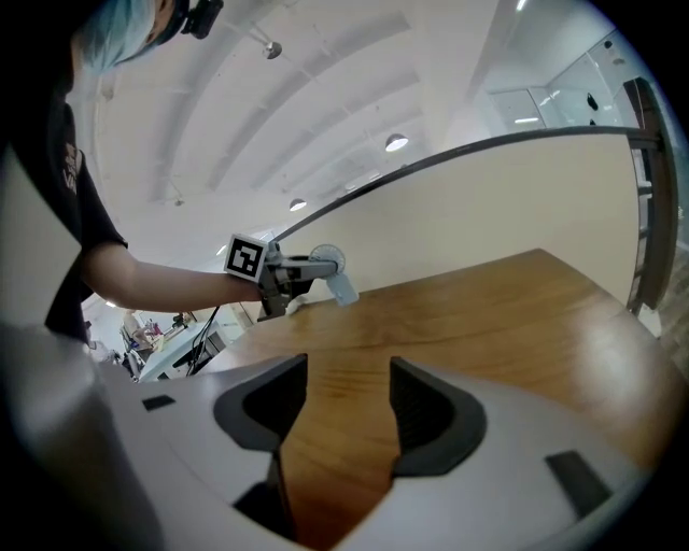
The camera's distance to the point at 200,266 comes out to 3541 mm.
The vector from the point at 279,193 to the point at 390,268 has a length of 6004 mm.
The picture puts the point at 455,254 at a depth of 349 mm.
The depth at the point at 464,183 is 284 mm.
